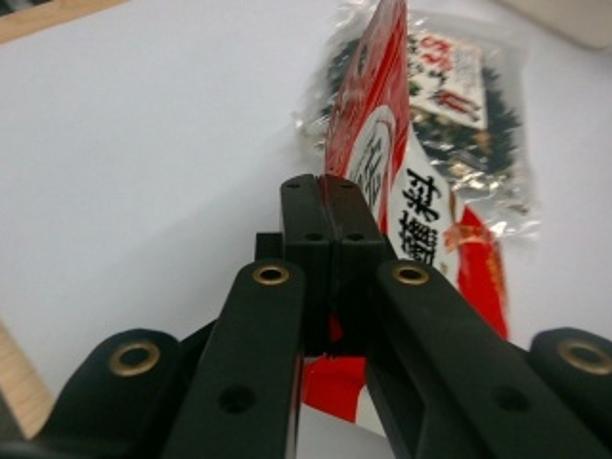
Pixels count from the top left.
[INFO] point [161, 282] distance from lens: 24.6 cm
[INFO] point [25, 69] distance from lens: 33.6 cm
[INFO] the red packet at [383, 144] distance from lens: 14.0 cm
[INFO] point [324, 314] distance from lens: 9.0 cm
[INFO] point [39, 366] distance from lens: 21.3 cm
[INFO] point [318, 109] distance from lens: 32.1 cm
